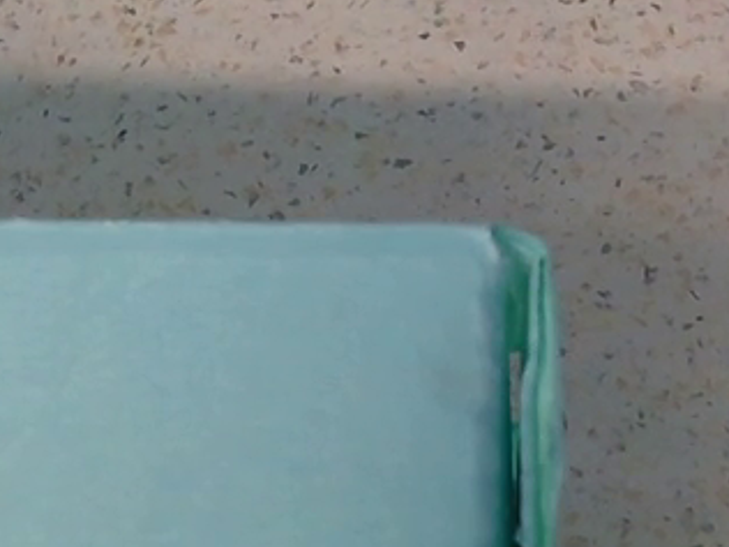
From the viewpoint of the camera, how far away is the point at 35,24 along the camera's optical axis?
230 millimetres

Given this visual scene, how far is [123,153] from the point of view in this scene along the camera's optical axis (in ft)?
0.685

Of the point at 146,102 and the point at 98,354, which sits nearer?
the point at 98,354

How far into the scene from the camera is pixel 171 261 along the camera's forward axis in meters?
0.064

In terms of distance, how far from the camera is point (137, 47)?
0.721 ft

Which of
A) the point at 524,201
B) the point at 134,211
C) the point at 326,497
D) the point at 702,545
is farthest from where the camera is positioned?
the point at 134,211

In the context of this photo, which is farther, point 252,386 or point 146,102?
point 146,102

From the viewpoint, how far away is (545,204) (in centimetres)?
18.0

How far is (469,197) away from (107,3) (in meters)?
0.105

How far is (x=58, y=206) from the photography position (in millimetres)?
207

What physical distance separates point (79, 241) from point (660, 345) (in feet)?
0.405

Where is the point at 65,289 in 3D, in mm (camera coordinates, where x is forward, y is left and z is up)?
(65, 20, -1)

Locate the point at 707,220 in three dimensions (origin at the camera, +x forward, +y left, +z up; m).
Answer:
(0.170, -0.067, 0.010)

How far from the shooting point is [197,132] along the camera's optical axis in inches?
8.13

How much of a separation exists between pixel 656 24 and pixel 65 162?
0.437 ft

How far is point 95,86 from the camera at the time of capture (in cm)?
21.8

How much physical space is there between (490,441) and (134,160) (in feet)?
0.539

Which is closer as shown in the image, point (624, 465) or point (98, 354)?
point (98, 354)

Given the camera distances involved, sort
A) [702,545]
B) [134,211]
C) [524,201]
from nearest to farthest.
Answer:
[702,545]
[524,201]
[134,211]

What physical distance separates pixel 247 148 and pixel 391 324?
0.148 m

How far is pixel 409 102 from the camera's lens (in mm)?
197

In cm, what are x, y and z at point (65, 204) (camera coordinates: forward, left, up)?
(20.7, 6.4, 1.5)

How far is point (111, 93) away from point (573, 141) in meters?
0.106
